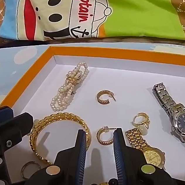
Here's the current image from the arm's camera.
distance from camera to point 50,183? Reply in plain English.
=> It's roughly 71 millimetres from the lens.
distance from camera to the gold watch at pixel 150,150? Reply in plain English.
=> It's roughly 134 millimetres from the lens.
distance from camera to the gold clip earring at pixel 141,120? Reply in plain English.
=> It's roughly 170 millimetres from the lens.
